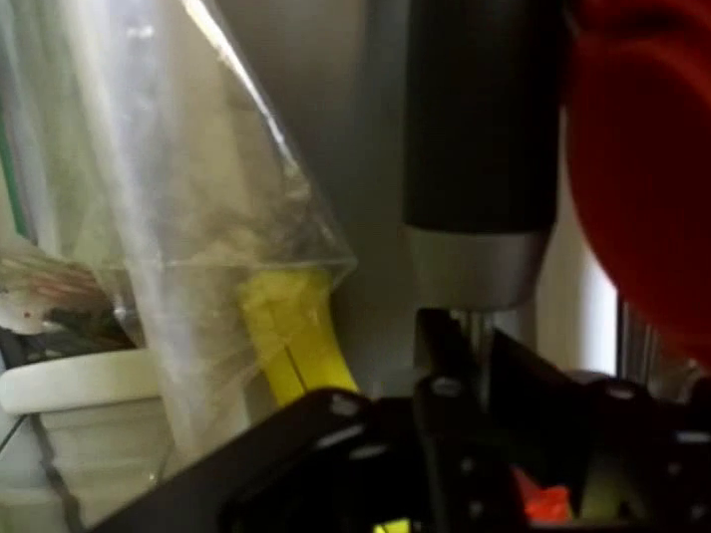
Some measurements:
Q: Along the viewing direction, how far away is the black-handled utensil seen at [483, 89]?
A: 13 centimeters
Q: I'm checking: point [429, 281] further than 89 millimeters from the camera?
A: Yes
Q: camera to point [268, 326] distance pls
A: 18 centimeters
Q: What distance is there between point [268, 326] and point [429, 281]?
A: 5 centimeters
